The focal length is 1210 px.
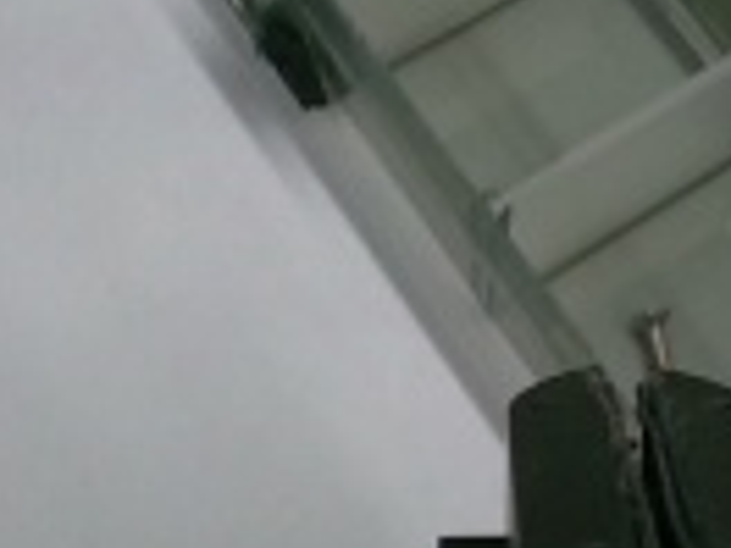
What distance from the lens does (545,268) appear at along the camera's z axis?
0.649 feet

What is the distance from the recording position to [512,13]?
0.727 feet

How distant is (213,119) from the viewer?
219 millimetres

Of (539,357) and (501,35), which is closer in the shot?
(539,357)

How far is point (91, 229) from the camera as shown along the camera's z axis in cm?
21.2

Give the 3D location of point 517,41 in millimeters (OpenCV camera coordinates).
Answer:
(28, -41, 219)

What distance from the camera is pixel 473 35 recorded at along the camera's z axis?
0.220 metres

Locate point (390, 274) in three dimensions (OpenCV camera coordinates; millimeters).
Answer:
(5, 0, 206)

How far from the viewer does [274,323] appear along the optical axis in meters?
0.204

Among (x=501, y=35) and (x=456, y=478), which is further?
(x=501, y=35)

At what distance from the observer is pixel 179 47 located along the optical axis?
22.5 cm

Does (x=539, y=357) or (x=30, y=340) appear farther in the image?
(x=30, y=340)

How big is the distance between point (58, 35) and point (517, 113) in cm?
8.3

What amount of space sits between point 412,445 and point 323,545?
21mm

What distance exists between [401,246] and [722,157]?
57 mm

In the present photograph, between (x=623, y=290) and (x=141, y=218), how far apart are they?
83mm

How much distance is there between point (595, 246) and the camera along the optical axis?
8.02 inches

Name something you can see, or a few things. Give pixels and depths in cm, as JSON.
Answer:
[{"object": "tiny metal screw", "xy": [650, 329], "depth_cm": 19.6}]
